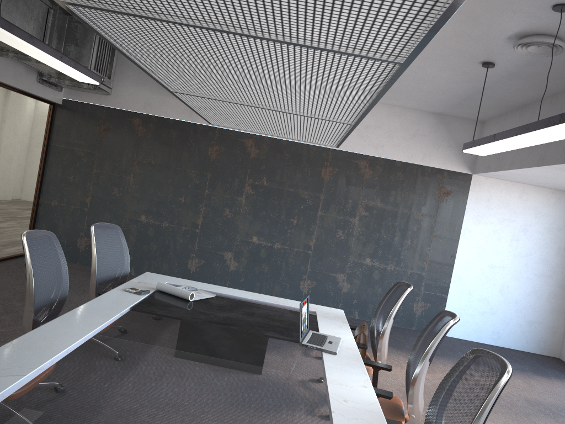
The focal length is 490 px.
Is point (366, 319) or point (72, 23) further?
point (366, 319)

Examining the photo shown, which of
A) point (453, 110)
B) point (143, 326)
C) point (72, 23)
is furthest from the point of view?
point (453, 110)

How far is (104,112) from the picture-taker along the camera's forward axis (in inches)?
302

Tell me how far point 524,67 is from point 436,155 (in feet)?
9.41

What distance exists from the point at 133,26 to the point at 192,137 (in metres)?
5.62

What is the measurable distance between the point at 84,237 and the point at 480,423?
22.8ft

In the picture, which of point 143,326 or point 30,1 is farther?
point 30,1

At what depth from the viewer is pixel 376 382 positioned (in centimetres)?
353

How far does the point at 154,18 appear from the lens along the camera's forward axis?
6.06 ft

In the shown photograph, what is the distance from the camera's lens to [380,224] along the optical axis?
760cm

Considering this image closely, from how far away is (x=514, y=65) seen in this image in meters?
4.74

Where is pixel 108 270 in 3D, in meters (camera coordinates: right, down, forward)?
(-1.53, 0.51, 4.29)

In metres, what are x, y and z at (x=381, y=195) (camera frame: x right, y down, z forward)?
(1.54, -0.26, 7.58)

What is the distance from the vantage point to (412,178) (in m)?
7.56

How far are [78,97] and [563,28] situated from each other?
6664 millimetres

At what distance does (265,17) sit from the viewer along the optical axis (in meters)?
1.68

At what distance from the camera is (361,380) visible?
2.83 m

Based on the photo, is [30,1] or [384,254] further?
[384,254]

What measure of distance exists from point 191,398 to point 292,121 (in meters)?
2.40

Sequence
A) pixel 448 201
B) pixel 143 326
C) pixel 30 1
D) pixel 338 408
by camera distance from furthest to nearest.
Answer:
pixel 448 201 > pixel 30 1 > pixel 143 326 > pixel 338 408

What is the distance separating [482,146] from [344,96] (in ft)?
7.15

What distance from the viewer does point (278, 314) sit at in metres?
3.99

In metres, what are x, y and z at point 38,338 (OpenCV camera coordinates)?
(-1.28, 0.66, 2.56)
